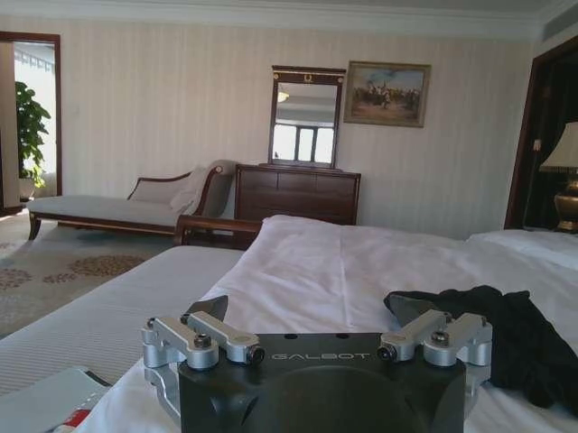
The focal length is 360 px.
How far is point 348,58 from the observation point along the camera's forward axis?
3565 millimetres

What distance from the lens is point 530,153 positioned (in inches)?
134.04

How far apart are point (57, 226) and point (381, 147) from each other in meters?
3.639

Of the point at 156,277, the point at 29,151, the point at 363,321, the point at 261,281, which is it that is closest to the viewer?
the point at 363,321

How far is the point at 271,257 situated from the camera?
3.512 feet

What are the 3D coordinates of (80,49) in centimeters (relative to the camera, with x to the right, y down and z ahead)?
(-223.8, -184.3, 376.8)

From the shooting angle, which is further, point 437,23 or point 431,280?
point 437,23

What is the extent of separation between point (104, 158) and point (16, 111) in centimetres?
172.2

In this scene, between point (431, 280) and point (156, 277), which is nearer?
point (431, 280)

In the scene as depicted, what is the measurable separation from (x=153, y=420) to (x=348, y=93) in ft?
11.945

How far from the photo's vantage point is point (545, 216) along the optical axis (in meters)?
3.429

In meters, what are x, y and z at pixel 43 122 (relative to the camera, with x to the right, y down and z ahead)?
(-3.259, -1.314, 4.665)

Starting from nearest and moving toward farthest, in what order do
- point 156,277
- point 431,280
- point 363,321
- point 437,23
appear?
point 363,321 → point 431,280 → point 156,277 → point 437,23

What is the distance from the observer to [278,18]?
3.565 meters

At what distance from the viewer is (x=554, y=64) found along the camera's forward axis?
10.412ft

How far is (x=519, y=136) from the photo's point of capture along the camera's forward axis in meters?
3.485

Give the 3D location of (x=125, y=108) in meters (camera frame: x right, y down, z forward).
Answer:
(-1.772, -1.218, 3.815)

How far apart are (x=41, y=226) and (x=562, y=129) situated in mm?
5365

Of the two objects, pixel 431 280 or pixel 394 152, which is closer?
pixel 431 280

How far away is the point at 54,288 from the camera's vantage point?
2.248m

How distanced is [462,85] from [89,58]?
152.89 inches

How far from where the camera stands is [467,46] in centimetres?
345.9

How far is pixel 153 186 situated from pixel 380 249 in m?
3.116
